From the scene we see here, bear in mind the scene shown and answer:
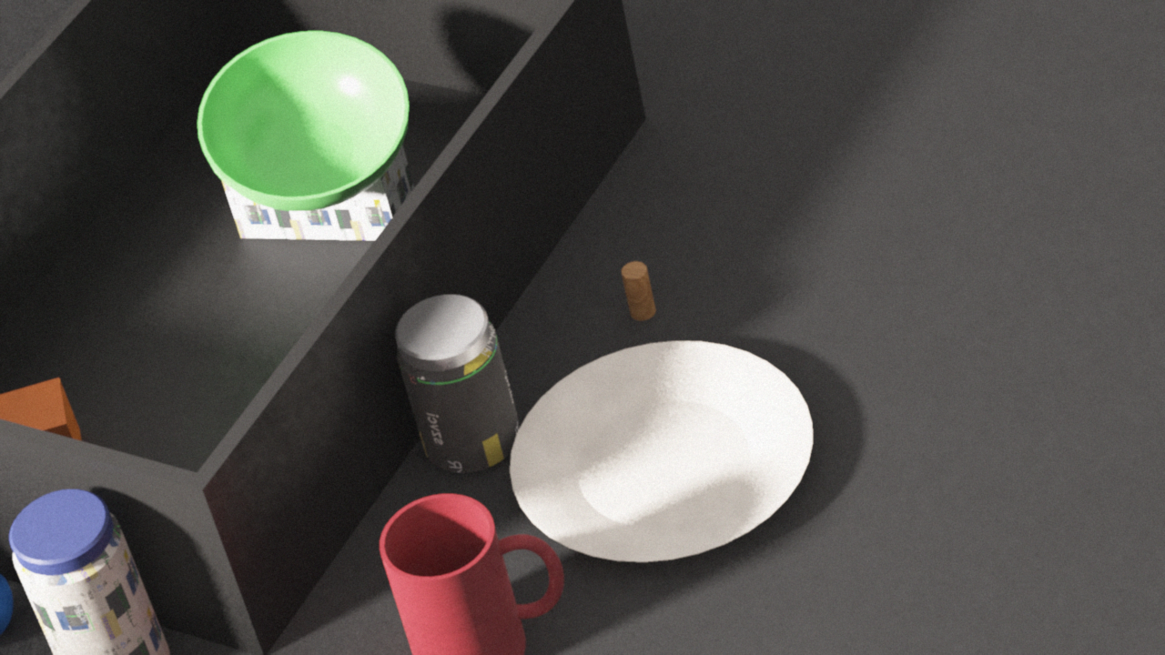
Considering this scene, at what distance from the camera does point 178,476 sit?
2.014 m

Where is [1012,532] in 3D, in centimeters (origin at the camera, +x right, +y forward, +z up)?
(29.3, 208.1, -14.0)

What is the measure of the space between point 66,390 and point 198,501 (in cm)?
37.1

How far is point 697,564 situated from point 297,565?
279 millimetres

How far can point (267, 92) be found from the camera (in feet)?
7.830

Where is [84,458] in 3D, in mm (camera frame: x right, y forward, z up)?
(-334, 2044, -87)

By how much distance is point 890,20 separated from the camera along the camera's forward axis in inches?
98.88

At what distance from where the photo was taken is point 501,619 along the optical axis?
2.034 m

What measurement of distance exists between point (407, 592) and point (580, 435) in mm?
257

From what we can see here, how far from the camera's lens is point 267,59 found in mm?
2379

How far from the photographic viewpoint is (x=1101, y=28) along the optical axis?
2.457 meters

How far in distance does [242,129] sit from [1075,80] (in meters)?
0.657

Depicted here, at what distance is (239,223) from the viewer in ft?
7.984

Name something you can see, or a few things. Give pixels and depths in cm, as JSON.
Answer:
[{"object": "cylinder", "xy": [638, 290], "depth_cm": 227.8}, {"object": "mug", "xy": [465, 595], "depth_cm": 199.8}]

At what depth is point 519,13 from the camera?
7.997ft

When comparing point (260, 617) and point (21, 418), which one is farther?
point (21, 418)

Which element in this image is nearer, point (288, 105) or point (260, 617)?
point (260, 617)

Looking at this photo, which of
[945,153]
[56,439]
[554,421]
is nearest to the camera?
[56,439]
